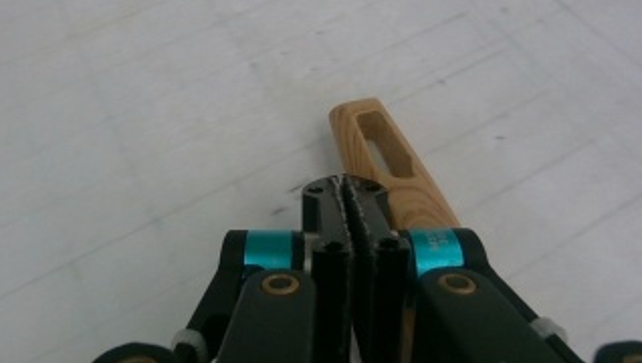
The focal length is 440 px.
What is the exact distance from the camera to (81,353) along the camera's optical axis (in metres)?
0.10

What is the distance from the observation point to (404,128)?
13.2 cm

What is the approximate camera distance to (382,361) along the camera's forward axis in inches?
3.02

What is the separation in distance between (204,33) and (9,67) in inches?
2.63

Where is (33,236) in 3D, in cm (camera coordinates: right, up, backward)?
(-7.8, -1.5, -11.4)

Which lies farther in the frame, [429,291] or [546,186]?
[546,186]

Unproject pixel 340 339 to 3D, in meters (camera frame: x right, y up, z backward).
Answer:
(0.003, -0.027, -0.075)

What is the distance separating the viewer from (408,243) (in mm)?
79

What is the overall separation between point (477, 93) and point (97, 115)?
0.12 meters

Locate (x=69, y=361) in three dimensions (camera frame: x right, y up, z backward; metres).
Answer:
(-0.060, -0.043, -0.099)

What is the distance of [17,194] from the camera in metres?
0.12

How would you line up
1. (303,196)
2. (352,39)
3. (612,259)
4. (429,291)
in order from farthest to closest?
(352,39) → (612,259) → (303,196) → (429,291)

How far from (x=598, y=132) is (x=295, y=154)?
0.09 metres

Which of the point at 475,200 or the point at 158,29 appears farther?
the point at 158,29

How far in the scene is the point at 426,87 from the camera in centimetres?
14.0

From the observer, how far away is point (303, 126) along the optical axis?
13.2cm

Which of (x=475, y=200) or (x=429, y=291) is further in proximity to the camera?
(x=475, y=200)

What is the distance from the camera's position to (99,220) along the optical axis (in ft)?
0.38

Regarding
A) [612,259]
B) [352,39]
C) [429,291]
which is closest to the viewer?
[429,291]

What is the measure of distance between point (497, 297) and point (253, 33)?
0.390 ft

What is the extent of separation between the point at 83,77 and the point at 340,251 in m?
0.11

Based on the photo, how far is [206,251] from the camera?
113 millimetres
